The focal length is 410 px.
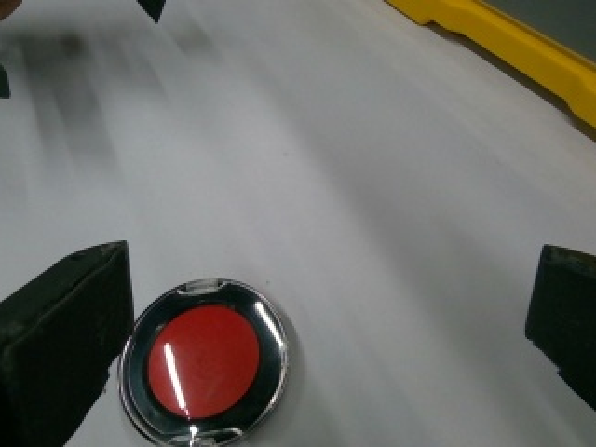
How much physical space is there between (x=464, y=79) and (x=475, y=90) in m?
0.011

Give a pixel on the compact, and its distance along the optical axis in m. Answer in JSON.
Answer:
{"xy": [205, 362], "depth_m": 0.142}

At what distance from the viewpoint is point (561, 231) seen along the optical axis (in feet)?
0.569

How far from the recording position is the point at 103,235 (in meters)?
0.186

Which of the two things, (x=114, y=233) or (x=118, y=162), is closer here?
(x=114, y=233)

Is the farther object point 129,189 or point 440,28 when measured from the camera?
point 440,28

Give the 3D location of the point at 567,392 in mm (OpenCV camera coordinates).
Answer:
(91, 57, 138)

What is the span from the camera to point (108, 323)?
76 millimetres

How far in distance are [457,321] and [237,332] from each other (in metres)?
0.082

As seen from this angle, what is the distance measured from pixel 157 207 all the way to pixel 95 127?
0.078 m

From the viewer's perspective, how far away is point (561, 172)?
0.630 ft

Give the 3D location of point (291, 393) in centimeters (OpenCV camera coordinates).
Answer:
(-0.2, 6.0, 14.1)

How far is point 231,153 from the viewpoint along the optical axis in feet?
0.693

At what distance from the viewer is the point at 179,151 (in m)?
0.215

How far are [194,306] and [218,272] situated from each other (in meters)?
0.021

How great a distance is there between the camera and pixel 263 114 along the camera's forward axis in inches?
8.96

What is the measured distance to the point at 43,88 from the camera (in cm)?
25.5

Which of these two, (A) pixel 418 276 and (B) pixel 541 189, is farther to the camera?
(B) pixel 541 189
